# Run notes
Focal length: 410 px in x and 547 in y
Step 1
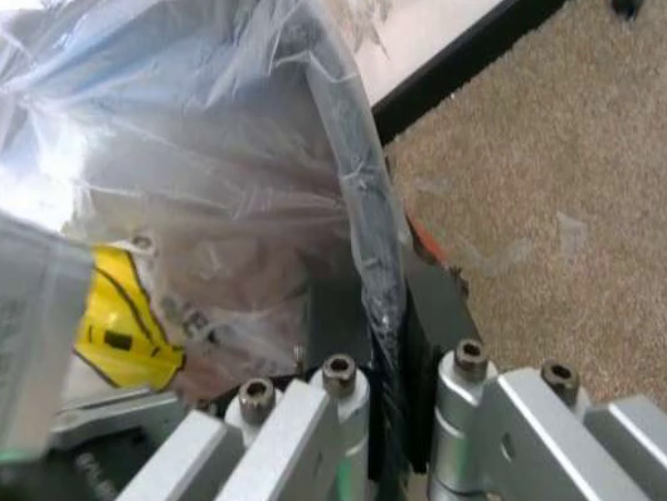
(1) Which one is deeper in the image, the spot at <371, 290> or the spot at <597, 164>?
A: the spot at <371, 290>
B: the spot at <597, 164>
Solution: B
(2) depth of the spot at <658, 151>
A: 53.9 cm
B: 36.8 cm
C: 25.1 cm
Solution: B
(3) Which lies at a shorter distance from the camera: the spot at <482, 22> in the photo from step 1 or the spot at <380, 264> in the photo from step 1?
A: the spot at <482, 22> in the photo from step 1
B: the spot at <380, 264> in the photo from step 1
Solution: B
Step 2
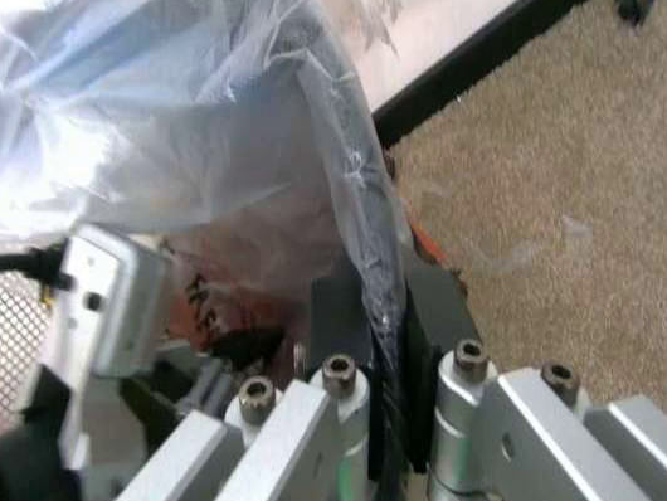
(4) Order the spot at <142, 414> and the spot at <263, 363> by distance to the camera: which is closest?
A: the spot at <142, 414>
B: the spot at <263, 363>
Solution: A
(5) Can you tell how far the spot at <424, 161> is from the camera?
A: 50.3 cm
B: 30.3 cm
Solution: A
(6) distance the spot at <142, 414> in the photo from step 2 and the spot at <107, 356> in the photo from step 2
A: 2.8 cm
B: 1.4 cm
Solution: A
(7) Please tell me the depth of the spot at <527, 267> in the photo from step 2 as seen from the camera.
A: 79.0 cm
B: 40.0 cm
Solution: B
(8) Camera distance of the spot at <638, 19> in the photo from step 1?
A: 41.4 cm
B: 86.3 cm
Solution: A
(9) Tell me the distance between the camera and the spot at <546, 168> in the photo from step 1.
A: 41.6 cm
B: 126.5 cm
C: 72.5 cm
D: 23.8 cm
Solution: A
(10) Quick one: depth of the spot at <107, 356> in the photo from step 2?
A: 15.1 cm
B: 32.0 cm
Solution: A
